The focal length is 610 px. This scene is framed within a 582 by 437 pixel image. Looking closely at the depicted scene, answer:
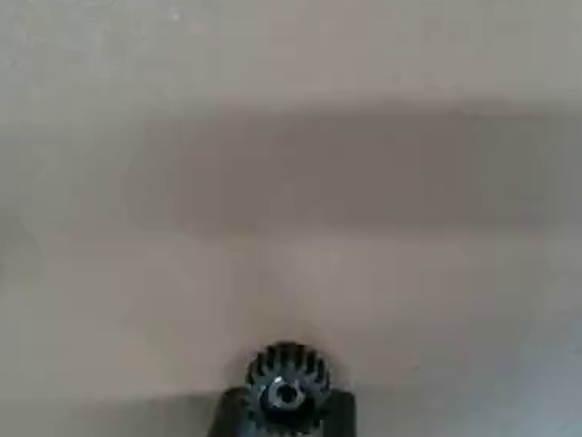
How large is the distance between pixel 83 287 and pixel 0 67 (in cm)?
5.4

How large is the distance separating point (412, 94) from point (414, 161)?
0.051 feet

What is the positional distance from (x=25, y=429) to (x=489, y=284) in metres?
0.125

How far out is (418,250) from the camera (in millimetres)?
147

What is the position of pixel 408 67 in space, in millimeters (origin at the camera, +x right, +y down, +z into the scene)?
(27, -34, 137)

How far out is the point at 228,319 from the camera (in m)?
0.151

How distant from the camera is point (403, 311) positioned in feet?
0.494

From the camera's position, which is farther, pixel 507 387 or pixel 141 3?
pixel 507 387

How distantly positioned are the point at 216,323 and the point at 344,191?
0.046 meters

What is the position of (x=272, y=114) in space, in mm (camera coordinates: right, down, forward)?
(-4, -24, 140)

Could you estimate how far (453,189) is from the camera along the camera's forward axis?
5.65 inches

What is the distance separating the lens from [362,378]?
15.5 centimetres

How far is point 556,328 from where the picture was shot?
15.1 cm

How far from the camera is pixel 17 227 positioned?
0.481 feet

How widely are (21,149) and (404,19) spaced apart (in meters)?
0.092

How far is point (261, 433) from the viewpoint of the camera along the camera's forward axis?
157 mm

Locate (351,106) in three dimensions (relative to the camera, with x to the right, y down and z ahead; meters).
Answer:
(0.014, -0.026, 0.139)

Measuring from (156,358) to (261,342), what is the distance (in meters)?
0.027

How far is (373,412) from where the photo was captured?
157 millimetres
